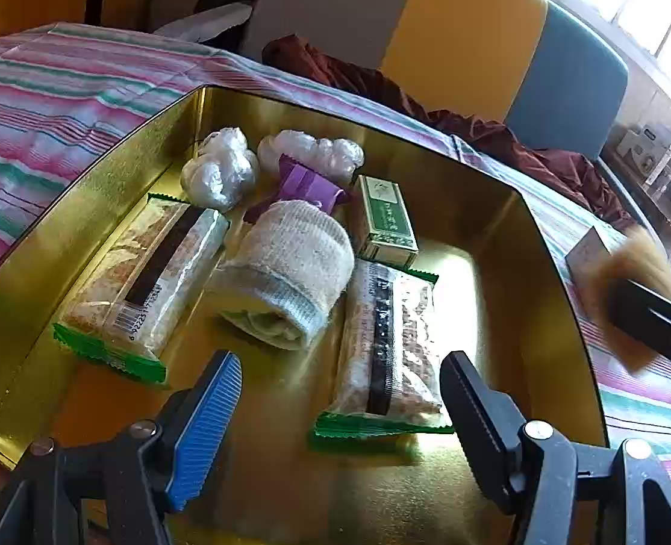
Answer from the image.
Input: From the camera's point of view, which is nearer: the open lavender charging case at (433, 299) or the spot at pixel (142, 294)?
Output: Not in frame.
Input: Where in the image can you see the gold tin tray?
Output: (539, 256)
Input: Where in the image do you see a rolled white sock, and how far from the camera (in cm)?
Output: (287, 268), 15.4 centimetres
Input: Point to the green box.
Output: (384, 221)
Input: From this vantage point, how far off is the purple wrapper? Measure in cm.
Output: Approx. 22.1 centimetres.
